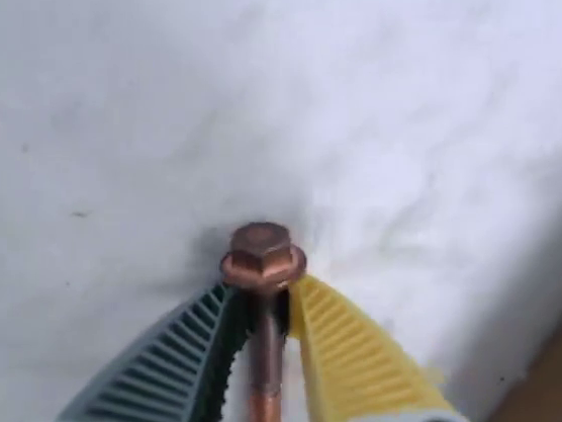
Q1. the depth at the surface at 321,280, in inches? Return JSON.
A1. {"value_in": 4.6}

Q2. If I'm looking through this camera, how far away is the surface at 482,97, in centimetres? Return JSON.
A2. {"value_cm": 10.7}

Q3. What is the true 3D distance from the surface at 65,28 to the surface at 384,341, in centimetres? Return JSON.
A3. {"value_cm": 9.3}

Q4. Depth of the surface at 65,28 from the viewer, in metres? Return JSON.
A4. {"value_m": 0.095}

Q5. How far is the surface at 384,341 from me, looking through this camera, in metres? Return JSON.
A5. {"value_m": 0.098}

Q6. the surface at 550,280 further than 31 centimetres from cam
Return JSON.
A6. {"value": false}

